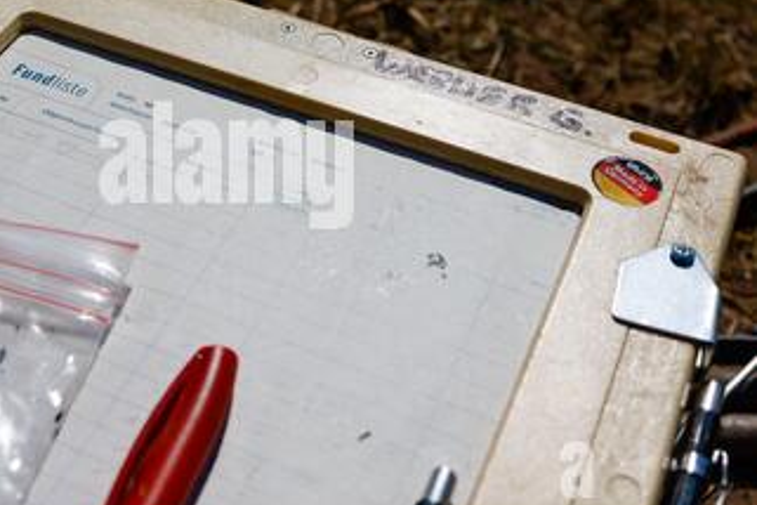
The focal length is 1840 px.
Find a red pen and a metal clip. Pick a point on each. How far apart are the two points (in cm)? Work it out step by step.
Red pen: at (175, 444), depth ≈ 54.2 cm
Metal clip: at (668, 293), depth ≈ 58.9 cm
Difference in the image plane ≈ 16.2 cm
Depth difference = 58.9 - 54.2 = 4.7 cm
Distance = √(difference in the image plane² + depth difference²) = √(16.2² + 4.7²) = 16.9 cm
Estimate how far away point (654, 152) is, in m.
0.639
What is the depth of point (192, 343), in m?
0.578
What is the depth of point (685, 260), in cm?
60.1
